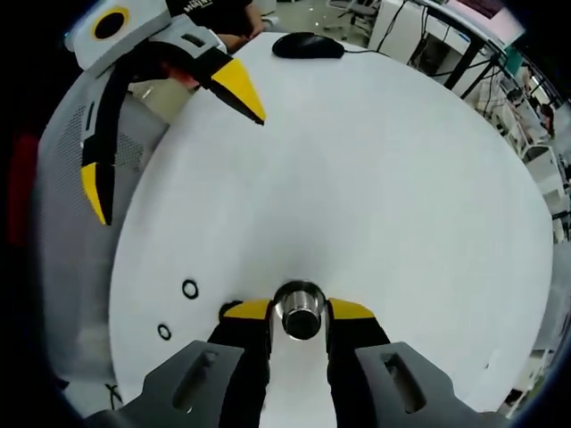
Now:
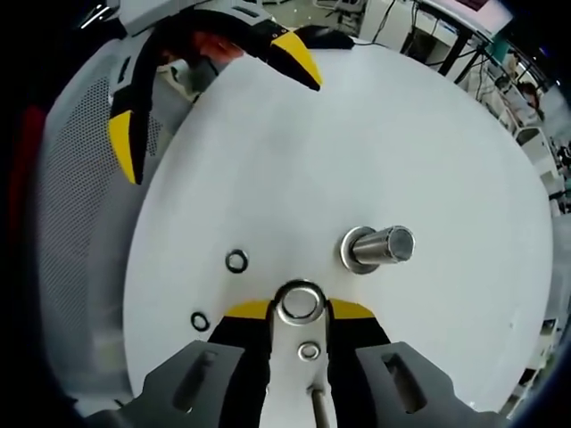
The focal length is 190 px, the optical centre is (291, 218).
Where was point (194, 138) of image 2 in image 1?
[166, 163]
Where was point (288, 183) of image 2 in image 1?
[242, 220]
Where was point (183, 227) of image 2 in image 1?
[154, 251]
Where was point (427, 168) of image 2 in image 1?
[407, 206]
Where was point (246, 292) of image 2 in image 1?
[201, 315]
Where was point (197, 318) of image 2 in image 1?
[165, 328]
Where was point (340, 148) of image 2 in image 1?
[301, 183]
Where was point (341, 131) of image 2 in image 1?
[307, 161]
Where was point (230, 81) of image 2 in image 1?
[207, 98]
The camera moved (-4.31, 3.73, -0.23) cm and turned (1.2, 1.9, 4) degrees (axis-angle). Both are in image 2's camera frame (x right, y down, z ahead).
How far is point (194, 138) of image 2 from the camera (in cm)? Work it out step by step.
Same point in image 1: (166, 163)
Lens distortion: too large to triangulate
Estimated depth ≈ 16.8 cm
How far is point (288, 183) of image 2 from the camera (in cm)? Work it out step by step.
Same point in image 1: (242, 220)
Lens distortion: small
With the camera's turn undone = (242, 220) rotated by (-1.2, -1.9, -4) degrees = (236, 228)
Parallax in x = 236 − 288 = -52 px
Pixels from centre = 236 − 291 = -55 px
Depth = (focal length × move right − pixels from centre × move ahead) / parallax = (190 × (-4.31) − (-55) × (-0.23)) / (-52) = (-818.9 − 12.65) / (-52) = -831.55 / (-52) = 16.0 cm
